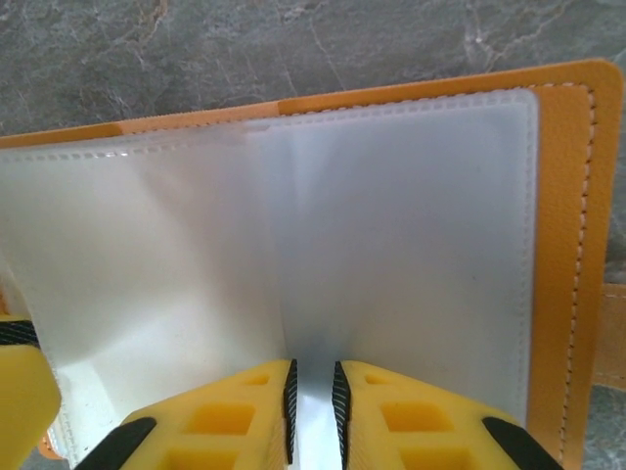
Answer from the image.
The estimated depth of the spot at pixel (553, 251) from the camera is 7 cm.
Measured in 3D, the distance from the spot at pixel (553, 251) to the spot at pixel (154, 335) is 10 cm.
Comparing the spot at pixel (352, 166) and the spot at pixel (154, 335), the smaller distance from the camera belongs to the spot at pixel (352, 166).
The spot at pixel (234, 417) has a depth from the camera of 7 cm.
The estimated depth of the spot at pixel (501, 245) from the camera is 7 cm.
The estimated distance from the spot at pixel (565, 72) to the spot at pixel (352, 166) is 4 cm.
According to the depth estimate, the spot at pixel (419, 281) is 8 cm from the camera.
